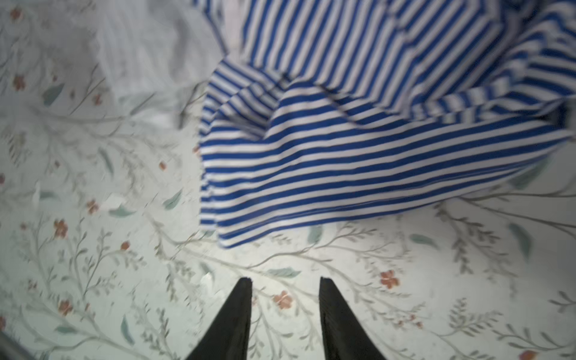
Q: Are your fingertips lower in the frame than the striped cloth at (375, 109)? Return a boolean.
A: true
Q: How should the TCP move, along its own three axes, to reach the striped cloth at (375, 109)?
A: right by 6.5 centimeters, up by 6.3 centimeters, forward by 9.1 centimeters
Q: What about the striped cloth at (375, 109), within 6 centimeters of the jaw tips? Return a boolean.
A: false
